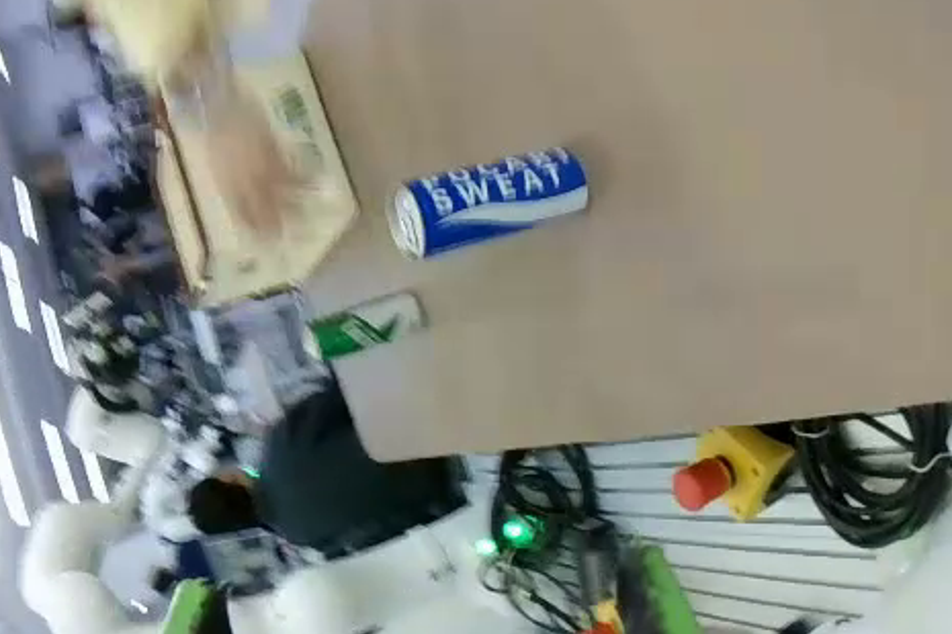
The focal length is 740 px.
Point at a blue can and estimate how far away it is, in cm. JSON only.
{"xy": [467, 205], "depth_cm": 46.2}
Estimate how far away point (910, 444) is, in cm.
45.2
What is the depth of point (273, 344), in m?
4.944
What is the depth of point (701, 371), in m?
0.461
